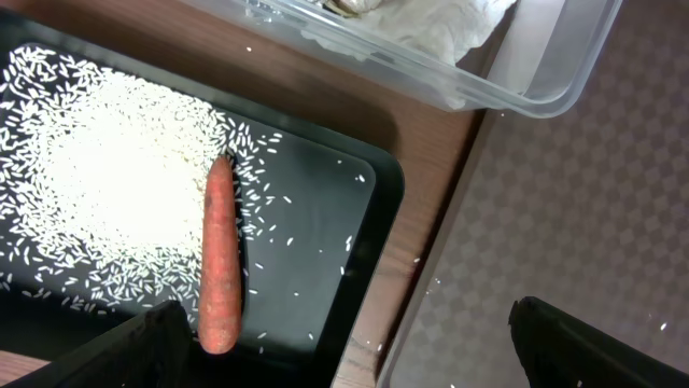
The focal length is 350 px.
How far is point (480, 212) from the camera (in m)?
0.27
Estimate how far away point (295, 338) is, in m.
0.26
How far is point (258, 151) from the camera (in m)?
0.24
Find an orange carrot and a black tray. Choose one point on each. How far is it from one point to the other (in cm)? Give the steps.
Orange carrot: pixel (221, 281), depth ~ 22.7 cm
Black tray: pixel (342, 206), depth ~ 25.5 cm
Offset across the image ~ 9.3 cm
Depth offset = 25.5 - 22.7 = 2.8 cm
Straight-line distance = sqrt(offset across the image**2 + depth offset**2) = sqrt(9.3**2 + 2.8**2) = 9.7 cm
